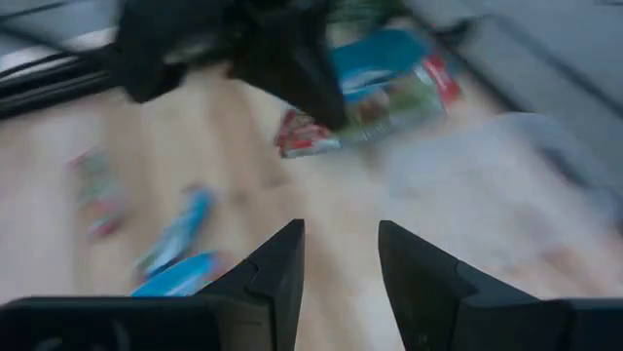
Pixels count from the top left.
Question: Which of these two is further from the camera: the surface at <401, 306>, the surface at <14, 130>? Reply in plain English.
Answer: It would be the surface at <14, 130>.

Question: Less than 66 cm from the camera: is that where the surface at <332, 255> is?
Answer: Yes.

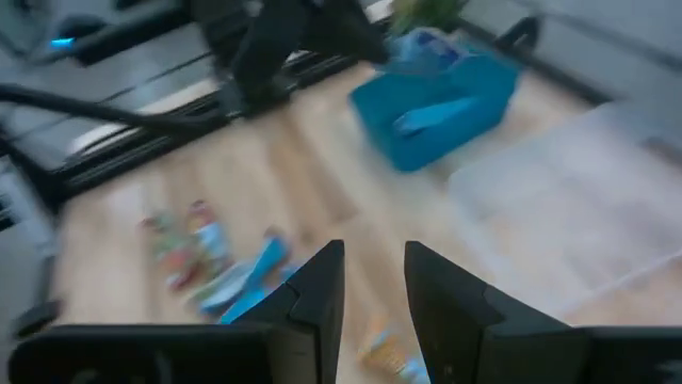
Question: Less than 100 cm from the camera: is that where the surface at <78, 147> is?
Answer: Yes.

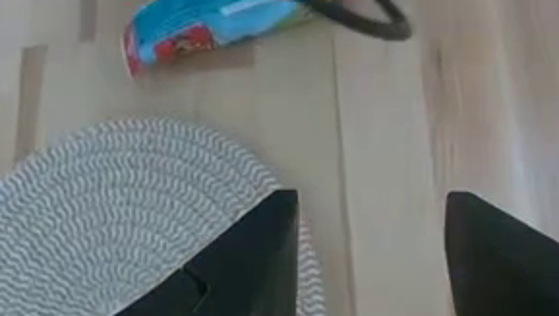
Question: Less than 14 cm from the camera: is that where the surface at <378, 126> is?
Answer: No.

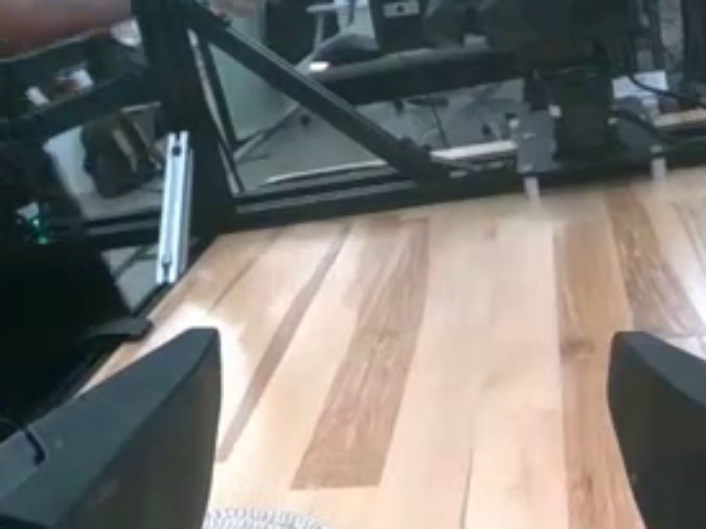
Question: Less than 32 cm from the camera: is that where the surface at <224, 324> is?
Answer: No.

